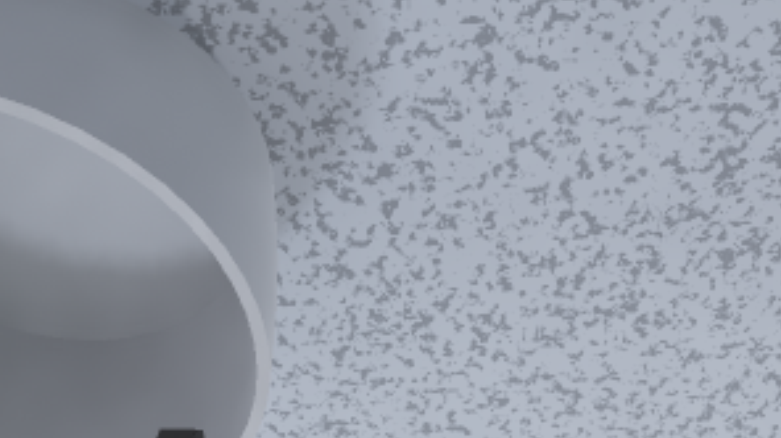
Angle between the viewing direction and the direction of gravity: 36 degrees
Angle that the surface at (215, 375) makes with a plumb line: 5 degrees
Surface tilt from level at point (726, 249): 0 degrees
